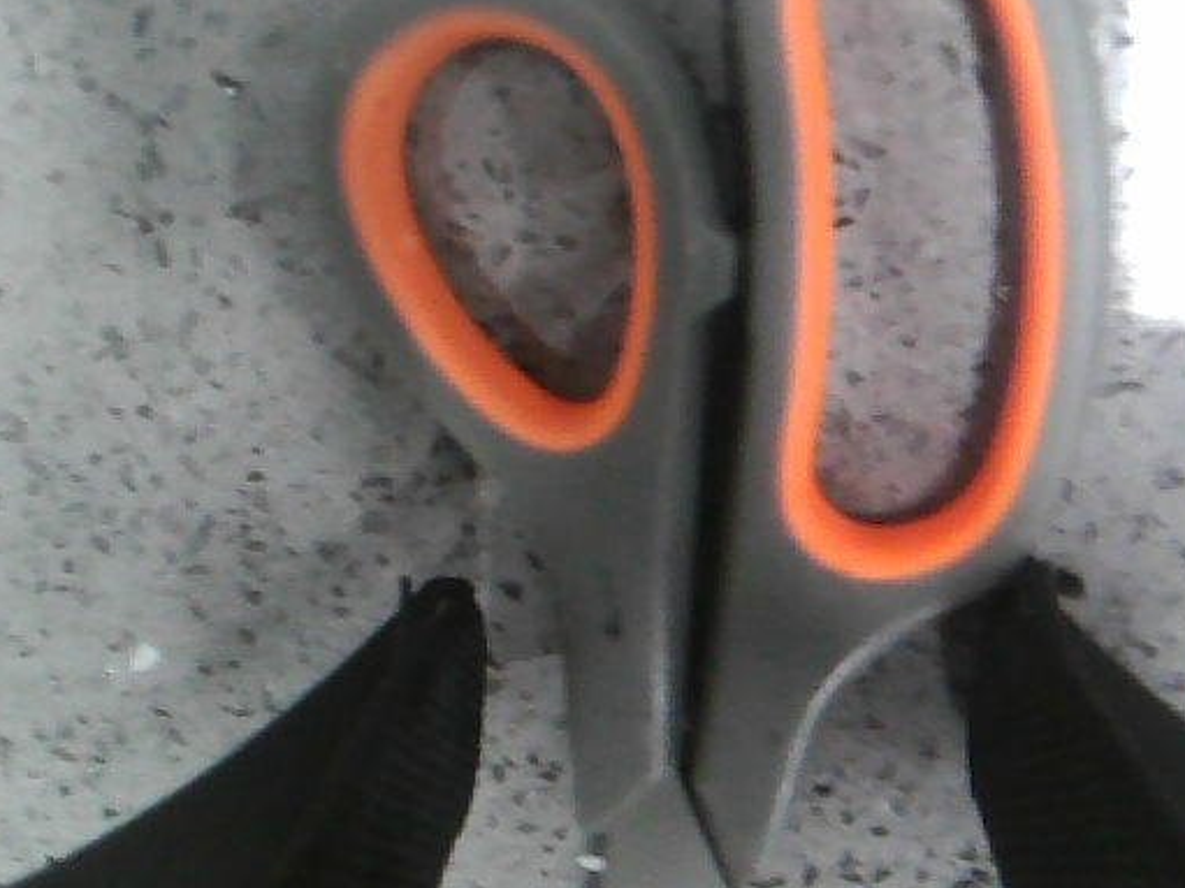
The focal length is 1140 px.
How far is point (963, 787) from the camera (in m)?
0.131
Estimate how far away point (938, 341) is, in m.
0.120
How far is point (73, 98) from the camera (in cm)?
12.7
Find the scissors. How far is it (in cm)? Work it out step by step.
Position in the image: (720, 590)
Endpoints: (502, 474), (1103, 273)
Size in the image = sqrt((1103 - 502)^2 + (474 - 273)^2) = 634 px
True size ≈ 6.5 cm
Distance = focal length * true size / size in the image = 1140 * 6.5 / 634 = 11.7 cm
